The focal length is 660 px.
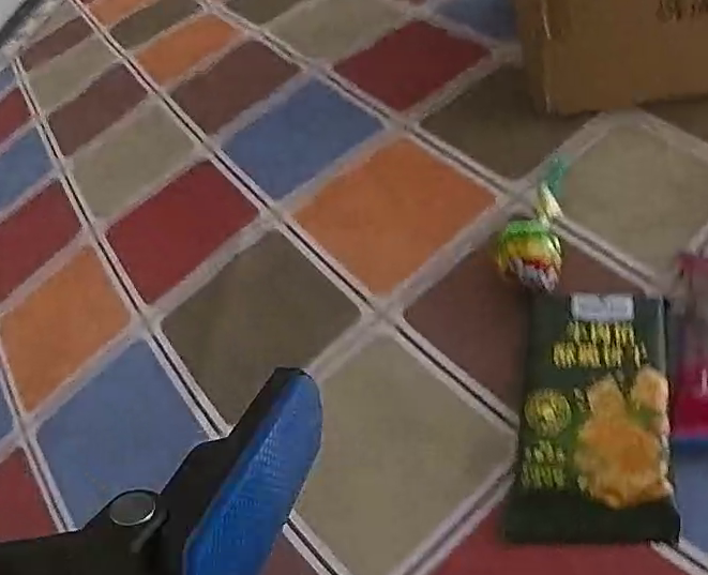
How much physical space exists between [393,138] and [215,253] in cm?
9.8

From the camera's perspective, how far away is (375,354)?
23.7cm

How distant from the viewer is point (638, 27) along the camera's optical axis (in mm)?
236

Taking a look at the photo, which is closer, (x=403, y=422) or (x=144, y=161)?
(x=403, y=422)

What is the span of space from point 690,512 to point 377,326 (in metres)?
0.127

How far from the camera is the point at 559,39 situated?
0.800 feet

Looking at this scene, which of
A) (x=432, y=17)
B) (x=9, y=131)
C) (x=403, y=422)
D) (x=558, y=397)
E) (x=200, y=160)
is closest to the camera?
(x=558, y=397)

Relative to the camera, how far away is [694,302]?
0.665 ft

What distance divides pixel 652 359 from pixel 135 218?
0.807 feet

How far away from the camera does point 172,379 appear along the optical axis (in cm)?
25.4

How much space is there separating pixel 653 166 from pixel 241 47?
0.873ft

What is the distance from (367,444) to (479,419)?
38 millimetres

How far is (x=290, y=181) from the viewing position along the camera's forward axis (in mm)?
305

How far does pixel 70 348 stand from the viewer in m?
0.279

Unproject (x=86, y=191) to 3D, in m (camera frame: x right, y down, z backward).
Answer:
(-0.152, -0.048, -0.346)

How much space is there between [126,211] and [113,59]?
175 millimetres

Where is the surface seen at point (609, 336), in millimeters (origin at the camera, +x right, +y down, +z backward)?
(82, 17, -201)

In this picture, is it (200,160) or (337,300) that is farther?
(200,160)

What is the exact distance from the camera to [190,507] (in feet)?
0.279

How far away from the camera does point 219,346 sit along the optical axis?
0.846 feet

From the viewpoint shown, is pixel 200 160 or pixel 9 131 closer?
pixel 200 160

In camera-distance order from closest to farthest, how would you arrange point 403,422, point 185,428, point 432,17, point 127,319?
point 403,422 → point 185,428 → point 127,319 → point 432,17

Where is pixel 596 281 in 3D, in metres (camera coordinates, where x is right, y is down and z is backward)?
(0.088, -0.001, -0.229)
